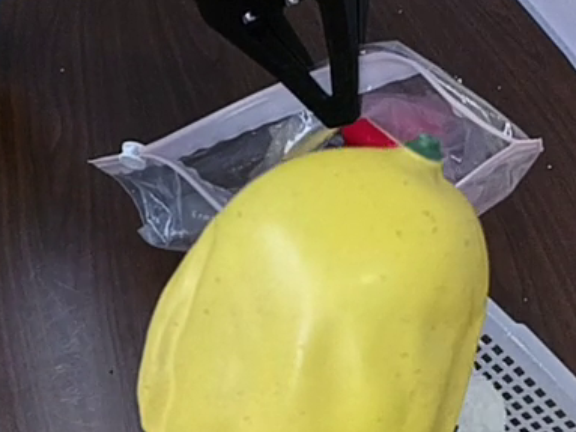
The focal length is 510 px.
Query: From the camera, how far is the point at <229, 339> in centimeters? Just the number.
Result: 7.1
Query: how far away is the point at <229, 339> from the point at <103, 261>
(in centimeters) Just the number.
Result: 38.2
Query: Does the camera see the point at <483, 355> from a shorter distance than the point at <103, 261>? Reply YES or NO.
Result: YES
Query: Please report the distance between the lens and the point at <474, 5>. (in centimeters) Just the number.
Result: 60.1
